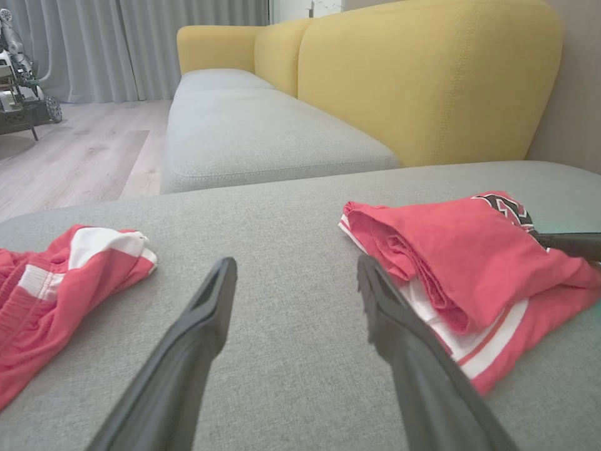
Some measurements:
How far from the camera would you say the spot at pixel (466, 421) is?
It's 5.2 centimeters away.
What's the distance to the spot at pixel (109, 66) from the camera position?
Roughly 320.7 centimeters.
Quick one: depth of the spot at pixel (45, 204)?
122.2 centimeters.
How far is the spot at pixel (63, 225) from where the picture was taken?
Somewhere near 36.5 centimeters.
Does the spot at pixel (323, 65) appear deeper in the image than the spot at pixel (365, 133)?
yes
Please report the distance between the lens and the spot at pixel (240, 347).
That's 21.4 centimeters.
Kindly provide the distance between the spot at pixel (240, 347) and the spot at pixel (323, 65).
Looks like 131.3 centimeters.
